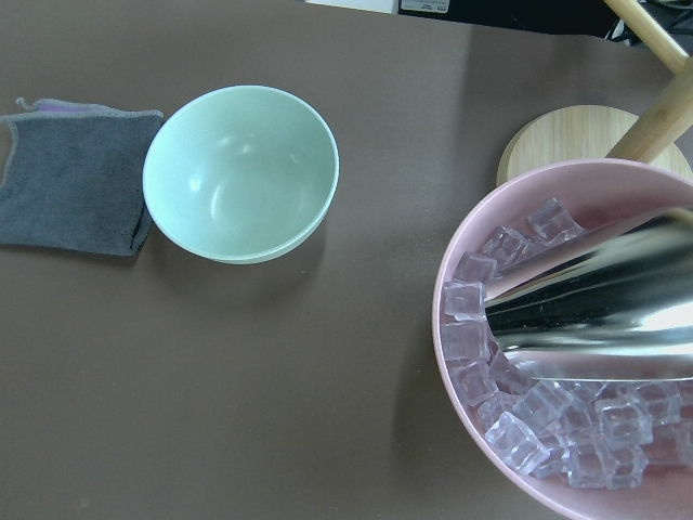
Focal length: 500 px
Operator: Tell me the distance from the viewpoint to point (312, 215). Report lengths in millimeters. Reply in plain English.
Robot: Along the camera's viewing axis, point (312, 215) is 359 mm out.
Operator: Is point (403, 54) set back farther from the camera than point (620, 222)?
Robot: Yes
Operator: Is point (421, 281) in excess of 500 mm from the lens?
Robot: No
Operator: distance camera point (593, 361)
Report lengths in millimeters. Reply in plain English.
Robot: The distance from the camera to point (593, 361) comes out to 269 mm.
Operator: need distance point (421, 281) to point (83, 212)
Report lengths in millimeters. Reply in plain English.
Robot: Measured point to point, point (421, 281) and point (83, 212) are 264 mm apart.
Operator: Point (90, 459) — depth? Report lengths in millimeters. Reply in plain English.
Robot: Point (90, 459) appears at a camera distance of 336 mm.
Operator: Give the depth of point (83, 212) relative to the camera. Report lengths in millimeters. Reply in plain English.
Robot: Point (83, 212) has a depth from the camera of 386 mm.
